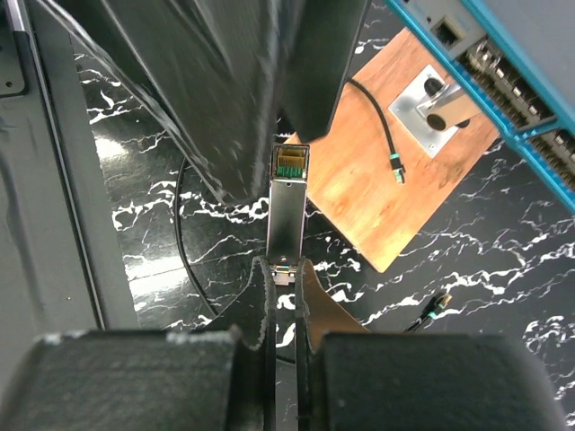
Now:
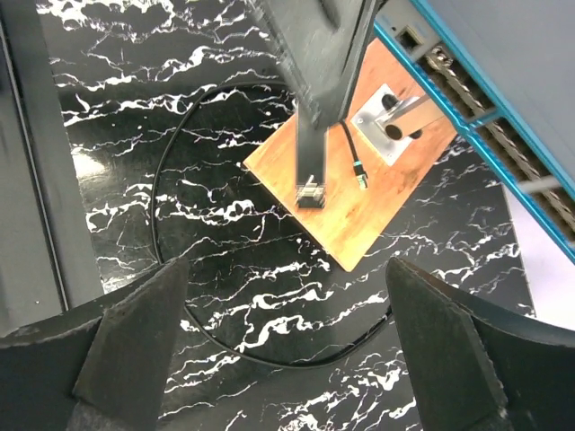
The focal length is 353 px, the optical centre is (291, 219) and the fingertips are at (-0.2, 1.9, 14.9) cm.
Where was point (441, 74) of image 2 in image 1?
[486, 74]
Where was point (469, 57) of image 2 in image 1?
[523, 56]
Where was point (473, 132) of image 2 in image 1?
[526, 142]
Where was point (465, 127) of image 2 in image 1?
[515, 136]
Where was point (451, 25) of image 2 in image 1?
[502, 17]
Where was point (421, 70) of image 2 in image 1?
[462, 69]
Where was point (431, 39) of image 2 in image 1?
[475, 32]
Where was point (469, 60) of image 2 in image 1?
[522, 59]
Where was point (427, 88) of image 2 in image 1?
[468, 89]
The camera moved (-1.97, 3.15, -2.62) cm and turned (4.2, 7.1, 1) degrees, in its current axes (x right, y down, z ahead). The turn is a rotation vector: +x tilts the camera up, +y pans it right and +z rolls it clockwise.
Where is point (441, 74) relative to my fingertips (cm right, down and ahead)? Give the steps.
In image 1: (486, 74)
Lens distortion: small
Without the rotation = (486, 74) rotated by (-4.2, -7.1, -1) degrees = (426, 108)
Parallax in y = 108 - 74 = 34 px
Pixels from centre = 108 - 219 = -111 px
Depth = (focal length × move down - pixels from centre × move ahead) / parallax = (353 × 3.15 - (-111) × (-2.62)) / 34 = (1111.95 - 290.82) / 34 = 821.13 / 34 = 24.2 cm
Right of the camera ≈ 10.4 cm
Down from the camera ≈ -10.0 cm
From the fingertips = (right, down, depth) - fingertips = (10.4, -10.0, 24.2) - (-0.2, 1.9, 14.9) = (10.6, -11.9, 9.3) cm
Is that point where the fingertips would close? no
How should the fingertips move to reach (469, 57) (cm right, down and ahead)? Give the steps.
In image 1: (523, 56)
Lens distortion: small
Without the rotation = (523, 56) rotated by (-4.2, -7.1, -1) degrees = (457, 93)
Parallax in y = 93 - 57 = 36 px
Pixels from centre = 93 - 219 = -126 px
Depth = (focal length × move down - pixels from centre × move ahead) / parallax = (353 × 3.15 - (-126) × (-2.62)) / 36 = (1111.95 - 330.12) / 36 = 781.83 / 36 = 21.7 cm
Right of the camera ≈ 11.1 cm
Down from the camera ≈ -10.1 cm
From the fingertips = (right, down, depth) - fingertips = (11.1, -10.1, 21.7) - (-0.2, 1.9, 14.9) = (11.3, -12.0, 6.8) cm
Is that point where the fingertips would close? no
